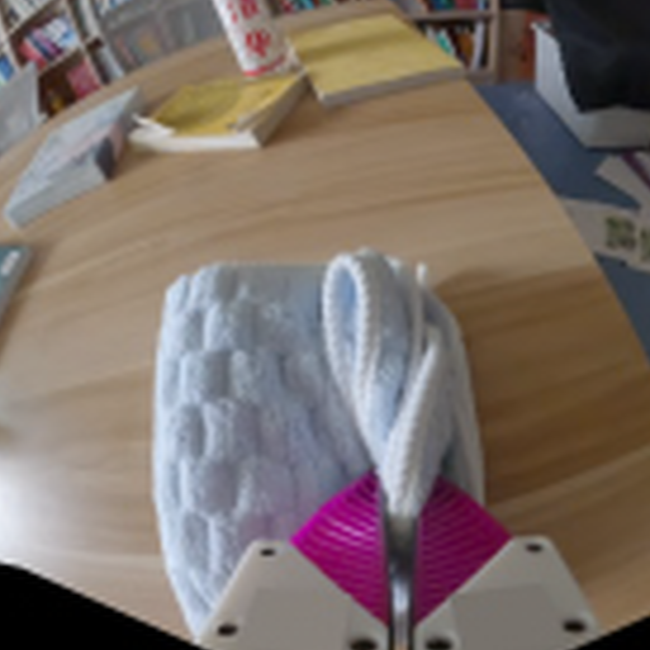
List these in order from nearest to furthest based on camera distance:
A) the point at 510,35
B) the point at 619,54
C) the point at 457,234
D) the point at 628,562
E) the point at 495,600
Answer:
the point at 495,600, the point at 628,562, the point at 457,234, the point at 619,54, the point at 510,35

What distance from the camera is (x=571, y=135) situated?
1369 millimetres

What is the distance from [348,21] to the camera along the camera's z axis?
1.940 feet

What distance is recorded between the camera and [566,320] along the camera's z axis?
24.4 centimetres

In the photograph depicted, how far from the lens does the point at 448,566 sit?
3.54 inches

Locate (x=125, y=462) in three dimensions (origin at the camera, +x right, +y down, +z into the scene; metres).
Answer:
(-0.148, 0.098, 0.263)

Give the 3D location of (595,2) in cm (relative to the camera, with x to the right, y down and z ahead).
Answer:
(91.8, -118.5, 89.3)

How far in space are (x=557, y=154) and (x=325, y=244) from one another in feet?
4.793

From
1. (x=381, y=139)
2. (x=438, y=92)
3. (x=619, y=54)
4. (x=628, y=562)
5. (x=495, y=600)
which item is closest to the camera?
(x=495, y=600)

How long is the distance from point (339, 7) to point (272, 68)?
1.227 feet

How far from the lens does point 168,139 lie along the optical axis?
1.464 feet

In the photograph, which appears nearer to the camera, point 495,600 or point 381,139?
point 495,600

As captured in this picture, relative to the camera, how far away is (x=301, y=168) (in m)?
0.381

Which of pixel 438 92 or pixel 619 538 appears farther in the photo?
pixel 438 92

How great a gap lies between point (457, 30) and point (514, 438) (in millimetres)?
1966

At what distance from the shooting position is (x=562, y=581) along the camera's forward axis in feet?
0.236

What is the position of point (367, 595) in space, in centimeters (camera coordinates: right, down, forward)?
(0.7, 6.3, 8.1)

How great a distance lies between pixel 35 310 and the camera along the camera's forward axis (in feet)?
1.242

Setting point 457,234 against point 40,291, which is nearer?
point 457,234

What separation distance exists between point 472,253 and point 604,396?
140mm

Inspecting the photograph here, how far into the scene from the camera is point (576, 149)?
4.332 feet

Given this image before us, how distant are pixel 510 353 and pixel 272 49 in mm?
477

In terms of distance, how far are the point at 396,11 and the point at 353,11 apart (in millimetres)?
90
